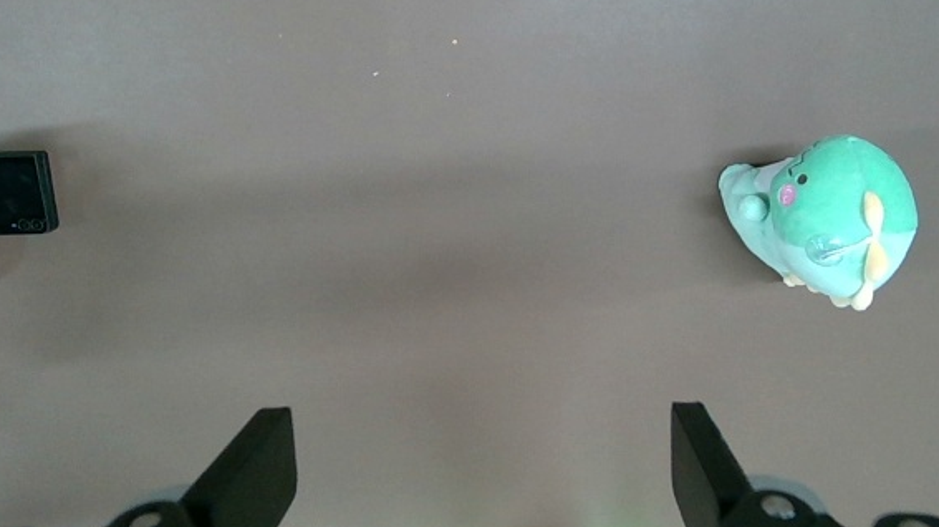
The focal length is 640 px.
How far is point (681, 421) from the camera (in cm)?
14.6
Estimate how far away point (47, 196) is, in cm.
63.5
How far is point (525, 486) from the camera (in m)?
0.70
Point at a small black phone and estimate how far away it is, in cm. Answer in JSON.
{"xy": [22, 189], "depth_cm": 63.1}
